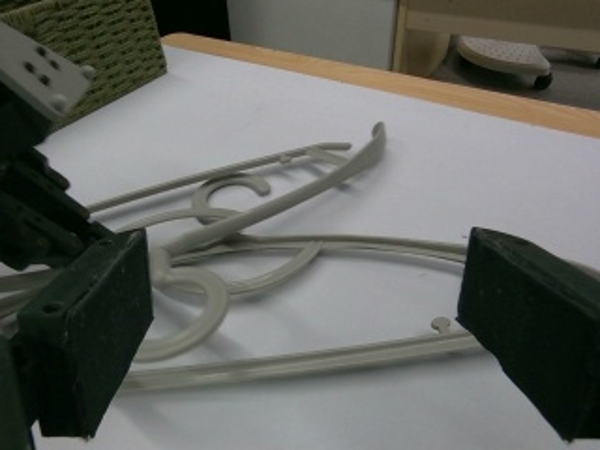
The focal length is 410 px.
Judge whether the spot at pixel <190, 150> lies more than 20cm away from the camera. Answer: Yes.
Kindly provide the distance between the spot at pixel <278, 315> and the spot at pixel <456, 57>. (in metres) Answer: Approximately 2.001m.
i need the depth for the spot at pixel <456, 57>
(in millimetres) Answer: Approximately 1916mm.
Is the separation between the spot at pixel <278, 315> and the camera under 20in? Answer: Yes.
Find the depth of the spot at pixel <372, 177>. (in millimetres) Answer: Approximately 340mm.
